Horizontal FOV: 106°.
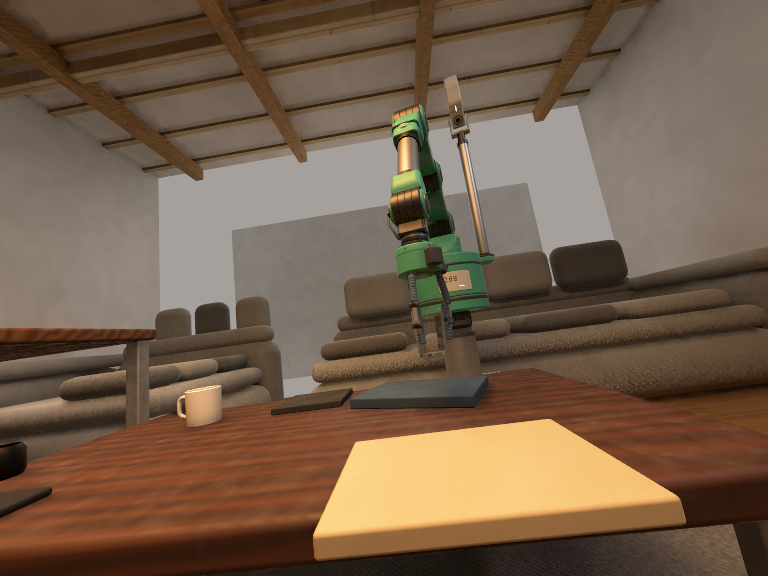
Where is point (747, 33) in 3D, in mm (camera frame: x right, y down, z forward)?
(2620, -1834, 2081)

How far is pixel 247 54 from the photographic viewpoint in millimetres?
2475

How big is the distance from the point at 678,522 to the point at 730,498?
121 millimetres

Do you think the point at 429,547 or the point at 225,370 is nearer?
the point at 429,547

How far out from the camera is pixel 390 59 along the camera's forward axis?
289.8 cm

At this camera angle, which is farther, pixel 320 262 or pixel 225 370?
pixel 320 262

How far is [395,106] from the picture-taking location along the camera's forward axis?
3509 mm

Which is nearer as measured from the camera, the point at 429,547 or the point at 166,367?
the point at 429,547

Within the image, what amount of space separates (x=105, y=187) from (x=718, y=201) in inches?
243.55

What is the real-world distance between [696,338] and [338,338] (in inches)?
104.79

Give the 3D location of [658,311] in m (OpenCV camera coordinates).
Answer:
(1.765, 0.151, 1.857)

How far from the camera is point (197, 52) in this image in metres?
2.408

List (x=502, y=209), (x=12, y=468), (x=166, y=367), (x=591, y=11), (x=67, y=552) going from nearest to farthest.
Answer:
(x=67, y=552)
(x=12, y=468)
(x=166, y=367)
(x=591, y=11)
(x=502, y=209)

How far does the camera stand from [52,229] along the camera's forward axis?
110.72 inches

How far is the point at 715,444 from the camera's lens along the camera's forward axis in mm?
338

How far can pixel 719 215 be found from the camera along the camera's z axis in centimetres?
242.6

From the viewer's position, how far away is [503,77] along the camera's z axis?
3.256 metres

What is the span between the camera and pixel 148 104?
3.024 m

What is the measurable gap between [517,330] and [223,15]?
317.6 centimetres

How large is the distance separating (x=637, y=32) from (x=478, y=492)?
14.927ft

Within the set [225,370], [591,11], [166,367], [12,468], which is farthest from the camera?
[591,11]

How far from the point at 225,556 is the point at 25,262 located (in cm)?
381.2

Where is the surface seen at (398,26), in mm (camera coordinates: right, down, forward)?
(130, -2351, 2596)
